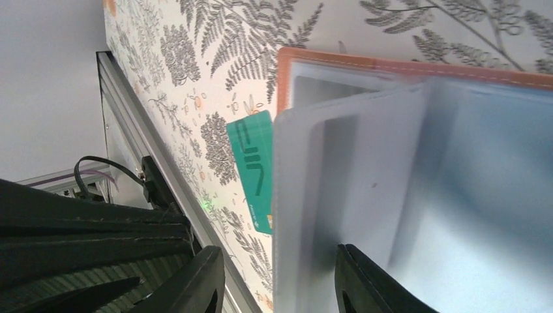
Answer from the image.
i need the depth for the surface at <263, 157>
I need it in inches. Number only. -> 7.3
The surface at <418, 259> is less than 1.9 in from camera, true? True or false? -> False.
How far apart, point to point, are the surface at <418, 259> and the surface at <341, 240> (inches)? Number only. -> 1.7
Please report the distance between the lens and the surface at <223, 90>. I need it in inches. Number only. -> 7.9
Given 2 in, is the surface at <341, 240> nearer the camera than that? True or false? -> False.
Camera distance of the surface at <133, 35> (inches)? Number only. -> 12.2
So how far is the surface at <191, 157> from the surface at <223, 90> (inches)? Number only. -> 4.0
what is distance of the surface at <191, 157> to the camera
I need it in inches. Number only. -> 11.0
